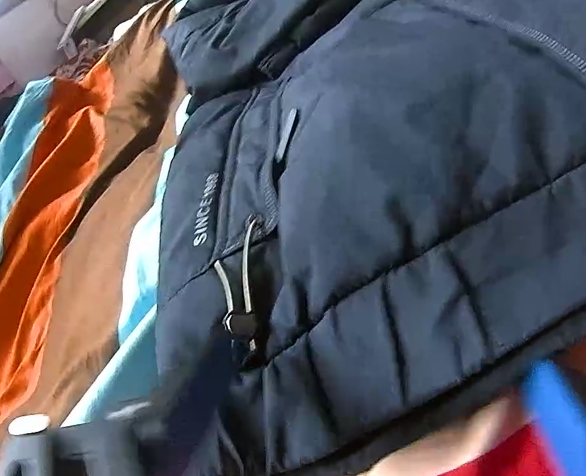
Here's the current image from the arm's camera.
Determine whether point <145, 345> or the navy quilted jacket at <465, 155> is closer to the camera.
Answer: the navy quilted jacket at <465, 155>
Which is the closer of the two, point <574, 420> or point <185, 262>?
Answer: point <574, 420>
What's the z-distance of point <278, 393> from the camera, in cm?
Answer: approx. 12.3 centimeters
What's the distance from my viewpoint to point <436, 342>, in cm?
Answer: approx. 10.3 centimeters
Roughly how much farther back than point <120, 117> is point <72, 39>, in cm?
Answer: approx. 29.8 centimeters
